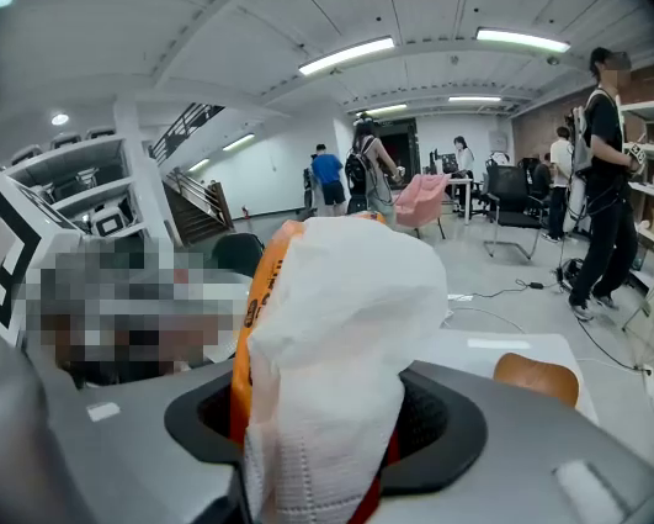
**Okay, how far behind the spot at (x=294, y=248) does the spot at (x=269, y=100) sit?**
Approx. 2.63m.

**How far is the spot at (x=418, y=223) from where the picture was taken?**
Approx. 2.14m.

**In the actual world, the spot at (x=175, y=122) is how far from the spot at (x=270, y=122)?**
Approx. 3.14m.

**Determine the distance from the spot at (x=269, y=100) to the spot at (x=294, y=248).**
Approx. 4.11m.

**Please report the distance between the lens and the spot at (x=175, y=122).**
Approx. 3.87m.

**State how much farther from the camera the spot at (x=227, y=141) is than the spot at (x=310, y=192).**
Approx. 0.74m.

**Depth to the spot at (x=270, y=122), please.**
Approx. 4.06m.

